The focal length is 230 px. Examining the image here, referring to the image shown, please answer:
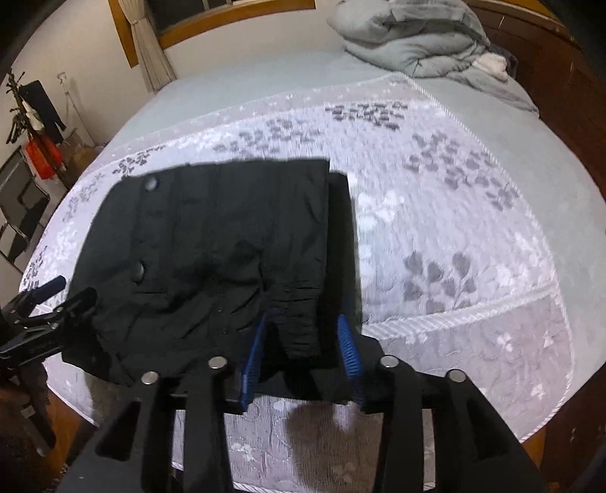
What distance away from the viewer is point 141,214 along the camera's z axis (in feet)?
0.577

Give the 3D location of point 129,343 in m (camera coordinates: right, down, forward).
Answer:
(-0.139, 0.068, 0.139)

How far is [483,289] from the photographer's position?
0.594 ft

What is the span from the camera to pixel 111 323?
0.468ft

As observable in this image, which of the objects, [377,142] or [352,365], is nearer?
[352,365]

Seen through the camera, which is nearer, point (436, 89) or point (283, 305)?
point (283, 305)

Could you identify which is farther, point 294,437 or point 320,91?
point 320,91

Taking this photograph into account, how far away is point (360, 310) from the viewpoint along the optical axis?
20.1 centimetres

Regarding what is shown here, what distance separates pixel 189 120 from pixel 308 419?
2.529ft

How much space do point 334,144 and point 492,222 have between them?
0.259 m

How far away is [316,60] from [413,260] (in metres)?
1.061

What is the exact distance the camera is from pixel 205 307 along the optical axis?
14.8 centimetres

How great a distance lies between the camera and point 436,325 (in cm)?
18.1

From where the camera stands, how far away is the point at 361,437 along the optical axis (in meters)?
0.141

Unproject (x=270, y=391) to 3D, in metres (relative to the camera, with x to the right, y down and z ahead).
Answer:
(-0.023, 0.098, 0.149)

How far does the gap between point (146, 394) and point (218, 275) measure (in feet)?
0.334

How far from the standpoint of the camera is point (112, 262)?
0.542 feet

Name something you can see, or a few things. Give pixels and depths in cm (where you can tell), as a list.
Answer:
- pants (212, 246): 14.9 cm
- coat stand (21, 105)
